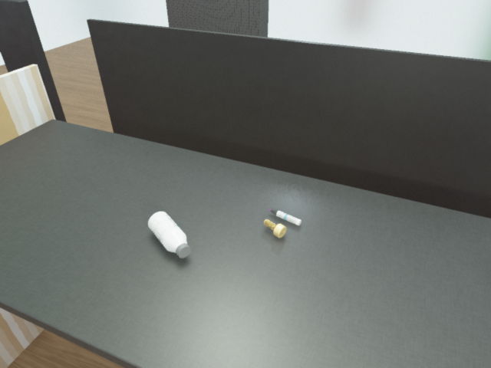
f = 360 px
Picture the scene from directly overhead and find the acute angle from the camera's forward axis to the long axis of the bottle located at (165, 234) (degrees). roughly 37°
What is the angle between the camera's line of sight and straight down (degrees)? roughly 54°
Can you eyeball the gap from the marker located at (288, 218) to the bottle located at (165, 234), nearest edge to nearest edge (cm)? roughly 22.8 centimetres
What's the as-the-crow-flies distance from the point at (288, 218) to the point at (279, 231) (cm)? roughly 6.7 centimetres
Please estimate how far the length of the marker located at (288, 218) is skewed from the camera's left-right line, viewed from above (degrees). roughly 35°
